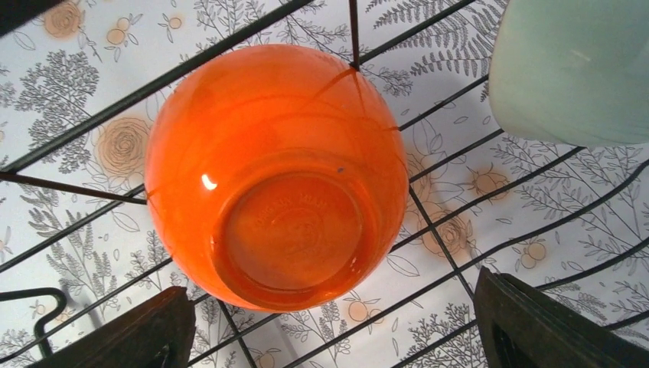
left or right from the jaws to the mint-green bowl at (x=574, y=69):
right
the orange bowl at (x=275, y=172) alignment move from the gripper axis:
1.7 centimeters to the left; 3.3 centimeters up
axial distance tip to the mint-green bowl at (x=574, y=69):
4.6 centimeters
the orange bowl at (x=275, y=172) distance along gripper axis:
1.9 centimeters
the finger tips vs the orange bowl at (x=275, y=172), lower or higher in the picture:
lower
